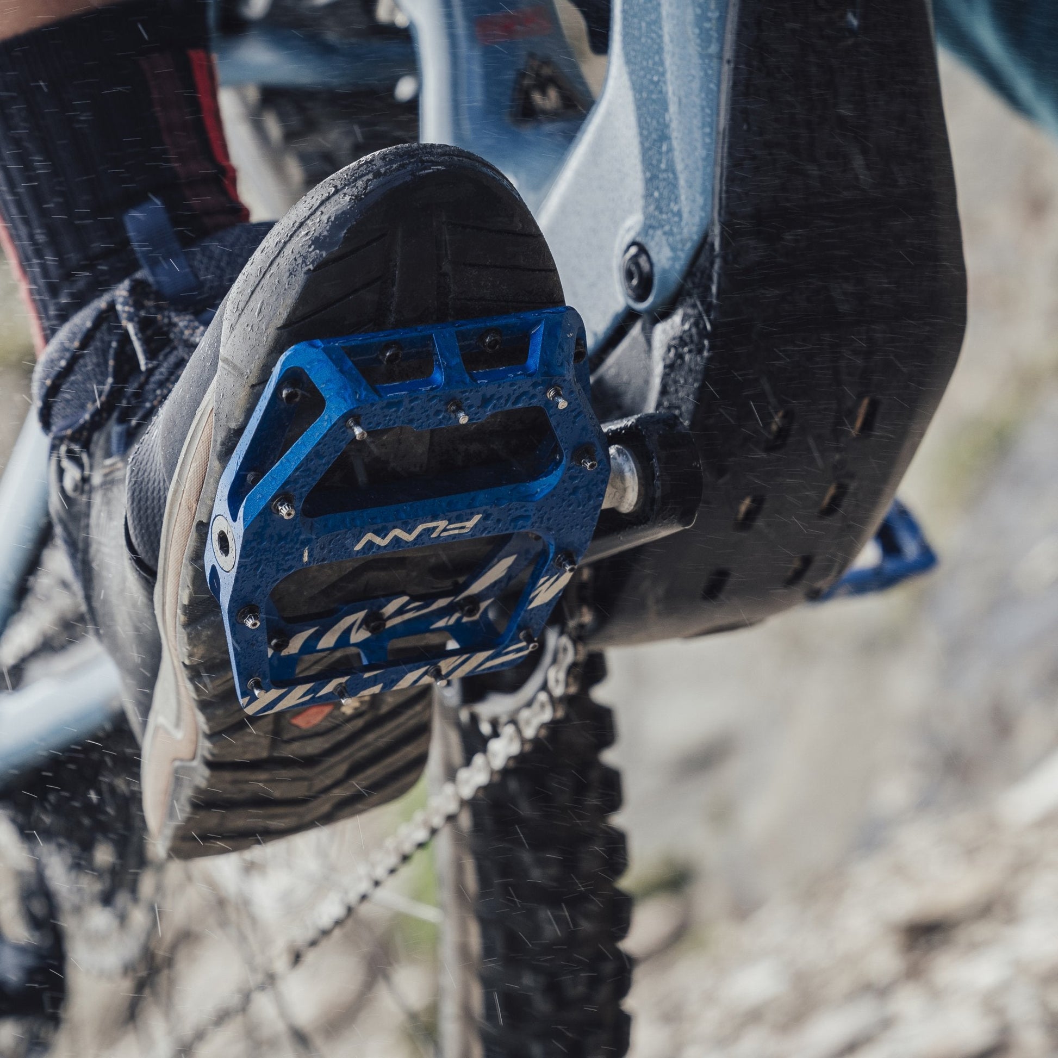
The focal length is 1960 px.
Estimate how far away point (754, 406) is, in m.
0.643
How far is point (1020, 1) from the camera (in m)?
0.698
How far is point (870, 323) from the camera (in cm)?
64.1
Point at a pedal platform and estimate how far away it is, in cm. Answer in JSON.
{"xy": [405, 508], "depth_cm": 55.1}
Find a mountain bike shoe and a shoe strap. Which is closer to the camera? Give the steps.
Mountain bike shoe: at (354, 498), depth ≈ 55.3 cm
Shoe strap: at (162, 254), depth ≈ 69.8 cm
Comparison: 55.3 < 69.8
Answer: mountain bike shoe
